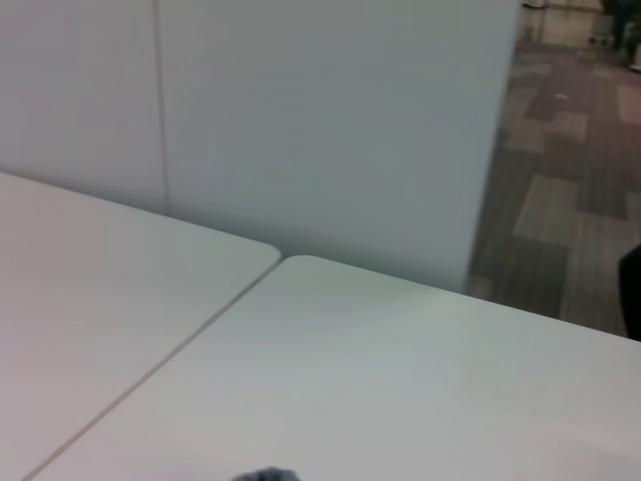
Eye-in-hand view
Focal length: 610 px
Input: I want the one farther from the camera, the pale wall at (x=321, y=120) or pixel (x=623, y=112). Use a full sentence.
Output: Measured from the camera, the farther of the pale wall at (x=321, y=120) and pixel (x=623, y=112) is pixel (x=623, y=112).
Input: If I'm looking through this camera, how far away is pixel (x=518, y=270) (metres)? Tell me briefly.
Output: Pixel (x=518, y=270) is at a depth of 2.301m.
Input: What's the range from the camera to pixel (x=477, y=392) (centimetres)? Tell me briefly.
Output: Pixel (x=477, y=392) has a depth from the camera of 51.1cm.
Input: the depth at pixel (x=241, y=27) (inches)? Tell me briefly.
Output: Pixel (x=241, y=27) appears at a camera distance of 26.0in.
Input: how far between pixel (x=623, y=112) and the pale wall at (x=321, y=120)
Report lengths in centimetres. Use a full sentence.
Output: The actual distance between pixel (x=623, y=112) and the pale wall at (x=321, y=120) is close to 473.4cm.
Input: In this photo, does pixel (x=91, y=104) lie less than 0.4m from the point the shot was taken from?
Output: nope
